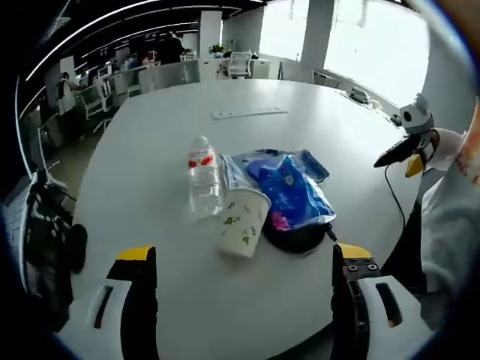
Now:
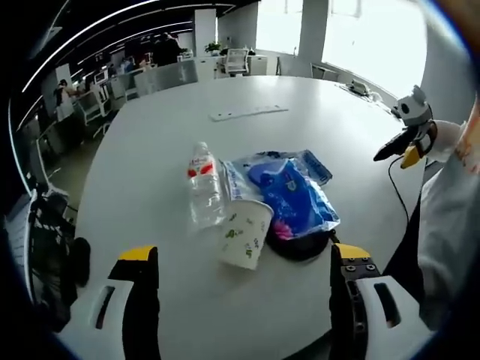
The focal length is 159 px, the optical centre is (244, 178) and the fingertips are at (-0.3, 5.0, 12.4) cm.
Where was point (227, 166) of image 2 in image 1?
[227, 160]
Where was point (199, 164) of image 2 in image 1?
[200, 156]
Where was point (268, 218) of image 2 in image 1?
[266, 208]
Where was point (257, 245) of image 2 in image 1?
[254, 233]
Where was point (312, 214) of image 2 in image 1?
[309, 208]
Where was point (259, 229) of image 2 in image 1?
[256, 217]
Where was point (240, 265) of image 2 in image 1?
[237, 252]
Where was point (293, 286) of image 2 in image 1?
[290, 277]
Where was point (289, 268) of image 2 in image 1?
[286, 260]
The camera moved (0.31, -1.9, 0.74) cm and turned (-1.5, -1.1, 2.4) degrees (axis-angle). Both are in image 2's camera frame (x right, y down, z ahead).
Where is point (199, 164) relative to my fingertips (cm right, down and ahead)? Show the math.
Match in image 1: (200, 156)
Lens distortion: too large to triangulate
Depth ≈ 25.7 cm
Right of the camera ≈ -7.5 cm
Down from the camera ≈ -2.3 cm
From the fingertips = (right, down, depth) - fingertips = (-7.5, -2.3, 25.7) - (-0.3, 5.0, 12.4) = (-7.2, -7.3, 13.3) cm
Between the fingers? no
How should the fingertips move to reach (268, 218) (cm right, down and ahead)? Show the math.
Match in image 1: (266, 208)
Lens distortion: too large to triangulate
Depth ≈ 19.7 cm
Right of the camera ≈ 3.1 cm
Down from the camera ≈ 5.2 cm
From the fingertips = (right, down, depth) - fingertips = (3.1, 5.2, 19.7) - (-0.3, 5.0, 12.4) = (3.4, 0.2, 7.3) cm
Between the fingers? no
